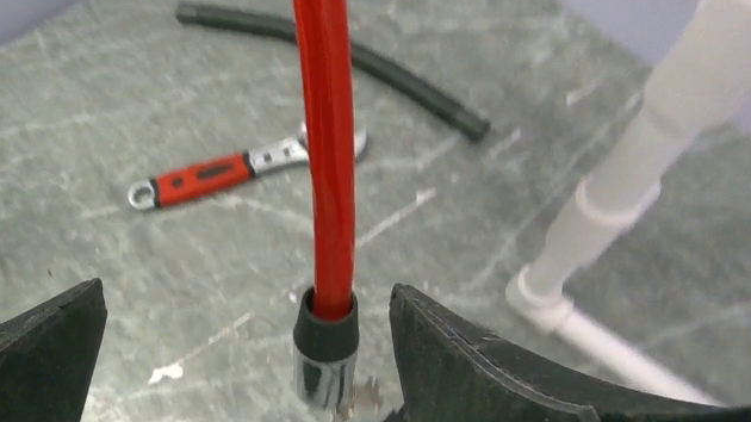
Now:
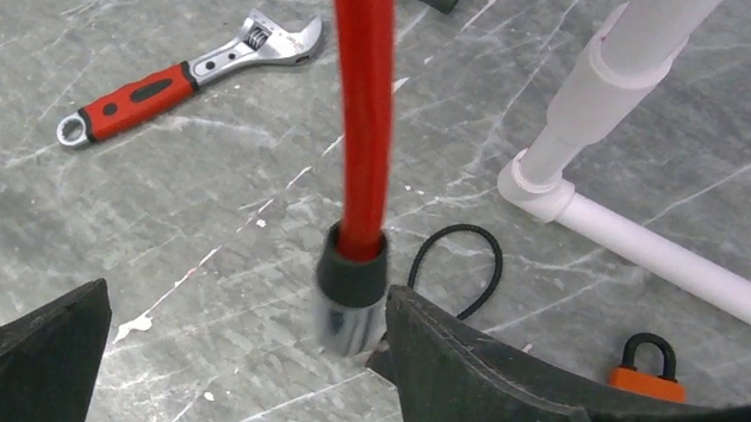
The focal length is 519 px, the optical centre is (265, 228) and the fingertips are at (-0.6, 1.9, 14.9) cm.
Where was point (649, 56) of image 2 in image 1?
[621, 200]
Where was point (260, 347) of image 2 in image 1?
[276, 409]
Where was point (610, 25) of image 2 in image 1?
[596, 173]
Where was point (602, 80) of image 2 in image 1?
[586, 212]
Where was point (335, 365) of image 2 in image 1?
out of view
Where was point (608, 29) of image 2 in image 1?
[593, 175]
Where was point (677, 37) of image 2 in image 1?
[645, 183]
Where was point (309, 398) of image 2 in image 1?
out of view
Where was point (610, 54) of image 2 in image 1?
[593, 191]
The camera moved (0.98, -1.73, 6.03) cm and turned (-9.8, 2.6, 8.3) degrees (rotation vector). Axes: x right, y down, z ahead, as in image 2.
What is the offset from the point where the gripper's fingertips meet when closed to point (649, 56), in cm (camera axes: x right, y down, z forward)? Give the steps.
In image 1: (621, 200)
Lens distortion: small
With the camera's turn undone = (621, 200) rotated by (9.8, -2.6, -8.3) degrees = (584, 61)
Parallax in x = 584 - 649 = -65 px
Pixels from centre = 584 - 265 = 319 px
Depth = (focal length * move right - pixels from centre * move ahead) / parallax = (519 * 0.98 - 319 * 6.03) / (-65) = (508.62 - 1923.57) / (-65) = -1414.95 / (-65) = 21.8 cm
Right of the camera: about 16.4 cm
Down from the camera: about -7.3 cm
From the fingertips = (right, down, depth) - fingertips = (16.4, -7.3, 21.8) - (-0.6, 1.9, 14.9) = (17.0, -9.2, 6.9) cm
If I closed now, would that point be between the fingertips? no
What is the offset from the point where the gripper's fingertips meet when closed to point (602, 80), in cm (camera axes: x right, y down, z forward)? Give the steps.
In image 1: (586, 212)
Lens distortion: small
With the camera's turn undone = (586, 212) rotated by (9.8, -2.6, -8.3) degrees = (551, 79)
Parallax in x = 551 - 602 = -51 px
Pixels from centre = 551 - 265 = 286 px
Depth = (focal length * move right - pixels from centre * move ahead) / parallax = (519 * 0.98 - 286 * 6.03) / (-51) = (508.62 - 1724.58) / (-51) = -1215.96 / (-51) = 23.8 cm
Right of the camera: about 15.7 cm
Down from the camera: about -6.9 cm
From the fingertips = (right, down, depth) - fingertips = (15.7, -6.9, 23.8) - (-0.6, 1.9, 14.9) = (16.3, -8.8, 8.9) cm
If I closed now, would that point be between the fingertips? no
